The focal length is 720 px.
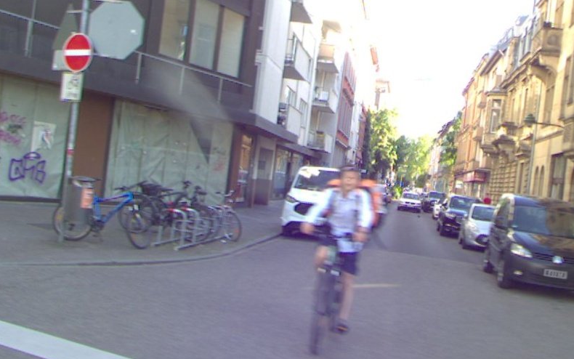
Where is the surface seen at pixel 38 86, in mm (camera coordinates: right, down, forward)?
(-5629, -2046, 17009)

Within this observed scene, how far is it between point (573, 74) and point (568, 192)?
455 cm

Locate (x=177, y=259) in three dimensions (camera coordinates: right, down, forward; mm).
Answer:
(-1782, 1289, 12098)

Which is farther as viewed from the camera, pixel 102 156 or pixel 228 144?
pixel 228 144

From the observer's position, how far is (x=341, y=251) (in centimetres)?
718

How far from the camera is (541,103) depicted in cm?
3501

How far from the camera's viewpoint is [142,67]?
1940 cm

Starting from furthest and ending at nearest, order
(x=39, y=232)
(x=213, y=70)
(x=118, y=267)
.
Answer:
(x=213, y=70) → (x=39, y=232) → (x=118, y=267)

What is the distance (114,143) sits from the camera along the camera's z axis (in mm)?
19064

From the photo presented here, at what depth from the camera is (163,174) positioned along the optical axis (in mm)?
20682

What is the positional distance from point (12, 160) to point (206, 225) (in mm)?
5277

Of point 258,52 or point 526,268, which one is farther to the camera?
point 258,52

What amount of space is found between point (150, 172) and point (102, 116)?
2.28m

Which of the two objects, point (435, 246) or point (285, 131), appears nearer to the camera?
point (435, 246)

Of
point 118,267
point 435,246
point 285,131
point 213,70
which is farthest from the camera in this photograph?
point 285,131

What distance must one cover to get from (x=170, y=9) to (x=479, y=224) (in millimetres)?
12220

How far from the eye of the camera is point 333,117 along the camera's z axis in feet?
169

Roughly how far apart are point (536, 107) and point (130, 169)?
2384 centimetres

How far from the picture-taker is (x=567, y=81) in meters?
30.1

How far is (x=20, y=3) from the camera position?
53.5ft

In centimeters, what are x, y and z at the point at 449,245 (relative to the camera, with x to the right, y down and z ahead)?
(586, 227, 2537)

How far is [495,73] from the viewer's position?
56.7 meters

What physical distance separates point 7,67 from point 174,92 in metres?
5.65
